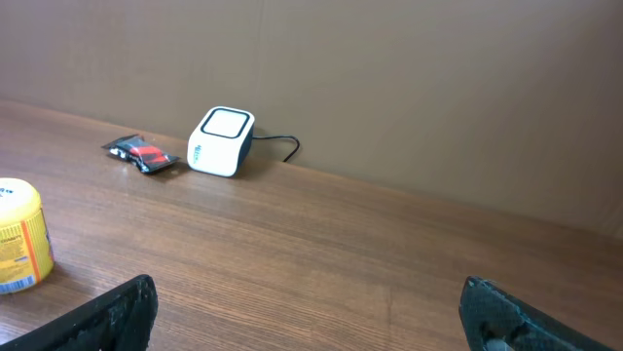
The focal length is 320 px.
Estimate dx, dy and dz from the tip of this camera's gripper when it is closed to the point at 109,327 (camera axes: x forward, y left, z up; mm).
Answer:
(-22, 46, -1)

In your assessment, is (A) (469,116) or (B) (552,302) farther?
(A) (469,116)

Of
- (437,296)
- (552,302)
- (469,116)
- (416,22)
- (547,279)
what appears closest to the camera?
(437,296)

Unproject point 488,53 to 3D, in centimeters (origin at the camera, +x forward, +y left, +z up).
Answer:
(52.9, -30.4, 20.5)

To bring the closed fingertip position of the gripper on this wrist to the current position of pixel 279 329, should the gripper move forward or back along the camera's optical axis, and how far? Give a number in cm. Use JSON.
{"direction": "forward", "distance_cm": 20.3}

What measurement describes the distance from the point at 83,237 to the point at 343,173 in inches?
17.92

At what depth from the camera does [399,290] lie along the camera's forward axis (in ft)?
1.226

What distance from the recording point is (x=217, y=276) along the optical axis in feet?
1.125

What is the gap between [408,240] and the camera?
47.2 cm

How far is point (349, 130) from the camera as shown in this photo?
24.50 inches

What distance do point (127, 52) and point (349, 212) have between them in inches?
21.32

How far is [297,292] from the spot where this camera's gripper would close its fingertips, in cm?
26.5

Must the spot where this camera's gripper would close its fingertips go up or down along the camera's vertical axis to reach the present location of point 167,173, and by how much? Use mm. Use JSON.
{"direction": "up", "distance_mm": 37}

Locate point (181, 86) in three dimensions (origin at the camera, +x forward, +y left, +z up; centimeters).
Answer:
(64.0, 25.8, 17.9)

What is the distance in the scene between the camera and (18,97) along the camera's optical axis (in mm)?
712

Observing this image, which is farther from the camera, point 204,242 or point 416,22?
point 416,22

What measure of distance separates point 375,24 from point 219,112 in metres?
0.319

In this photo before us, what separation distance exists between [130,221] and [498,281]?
489 millimetres

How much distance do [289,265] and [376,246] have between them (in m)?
0.135

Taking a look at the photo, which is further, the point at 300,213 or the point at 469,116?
the point at 469,116

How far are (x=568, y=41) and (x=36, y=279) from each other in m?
0.770

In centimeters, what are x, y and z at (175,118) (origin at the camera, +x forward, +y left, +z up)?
(67.2, 28.3, 11.9)

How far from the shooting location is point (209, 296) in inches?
12.48

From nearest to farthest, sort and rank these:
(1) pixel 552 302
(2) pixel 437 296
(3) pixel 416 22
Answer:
(2) pixel 437 296 < (1) pixel 552 302 < (3) pixel 416 22

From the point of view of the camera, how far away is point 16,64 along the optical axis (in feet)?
2.229

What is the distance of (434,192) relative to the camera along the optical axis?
647mm

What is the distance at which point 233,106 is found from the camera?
64.1cm
